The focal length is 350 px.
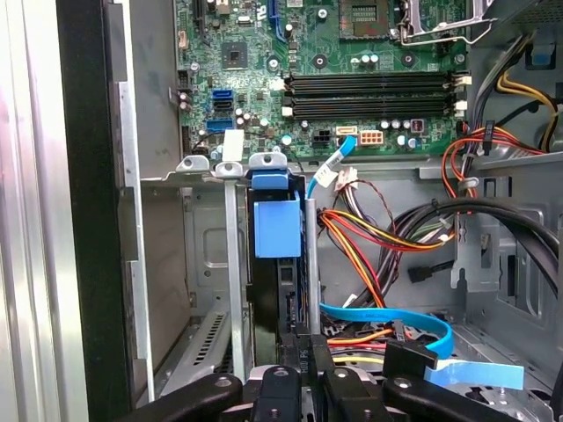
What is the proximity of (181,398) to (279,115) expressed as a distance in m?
0.242

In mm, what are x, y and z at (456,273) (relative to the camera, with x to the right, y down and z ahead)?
(133, 44, 262)

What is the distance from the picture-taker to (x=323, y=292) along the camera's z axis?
31.9 centimetres

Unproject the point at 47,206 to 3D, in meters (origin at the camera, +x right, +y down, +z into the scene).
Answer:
(-0.216, -0.009, 0.318)

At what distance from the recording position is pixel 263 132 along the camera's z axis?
0.970ft

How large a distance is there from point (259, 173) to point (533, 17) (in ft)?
0.817

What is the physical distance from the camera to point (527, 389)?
0.206 m

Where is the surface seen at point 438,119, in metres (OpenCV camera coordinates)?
(0.135, -0.083, 0.296)

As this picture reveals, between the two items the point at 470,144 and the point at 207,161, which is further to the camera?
the point at 470,144

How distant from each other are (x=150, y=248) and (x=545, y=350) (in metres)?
0.262

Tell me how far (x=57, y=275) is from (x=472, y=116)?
402 mm

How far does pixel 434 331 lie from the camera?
0.556 ft

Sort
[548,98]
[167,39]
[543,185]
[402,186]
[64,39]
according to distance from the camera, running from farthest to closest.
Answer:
[402,186]
[167,39]
[548,98]
[543,185]
[64,39]

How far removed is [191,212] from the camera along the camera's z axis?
1.031 ft

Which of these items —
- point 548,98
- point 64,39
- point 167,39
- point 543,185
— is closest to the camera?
point 64,39

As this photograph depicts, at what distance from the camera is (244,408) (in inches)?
3.90

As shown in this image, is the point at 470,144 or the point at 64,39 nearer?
the point at 64,39

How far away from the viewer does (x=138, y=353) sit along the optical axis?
0.504 ft

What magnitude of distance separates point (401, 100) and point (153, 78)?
0.196 metres

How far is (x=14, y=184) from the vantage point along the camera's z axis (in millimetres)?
316

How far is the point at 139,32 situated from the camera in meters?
0.221

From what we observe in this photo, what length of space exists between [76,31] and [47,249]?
251 mm

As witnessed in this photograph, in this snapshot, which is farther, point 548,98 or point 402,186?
point 402,186
